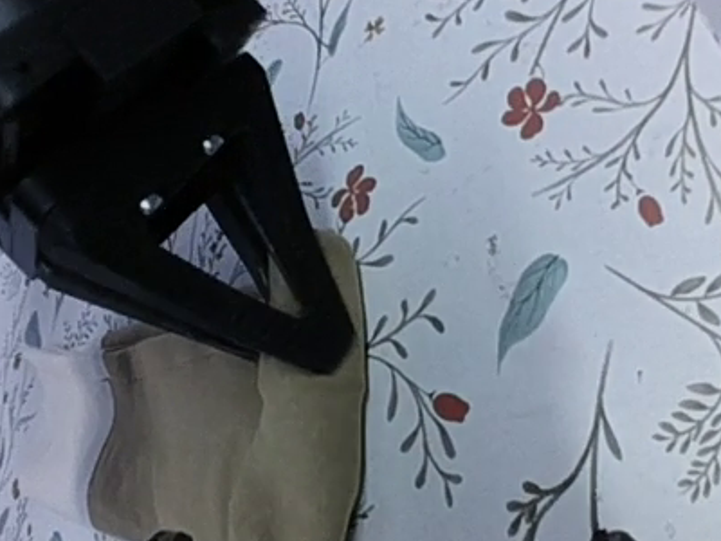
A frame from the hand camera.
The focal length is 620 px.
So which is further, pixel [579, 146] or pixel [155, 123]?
Pixel [579, 146]

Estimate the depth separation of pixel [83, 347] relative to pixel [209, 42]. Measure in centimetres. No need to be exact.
16 cm

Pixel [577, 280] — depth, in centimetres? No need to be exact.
14 cm

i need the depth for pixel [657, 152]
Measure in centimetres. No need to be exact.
14 cm

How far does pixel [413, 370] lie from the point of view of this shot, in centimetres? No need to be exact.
16 cm

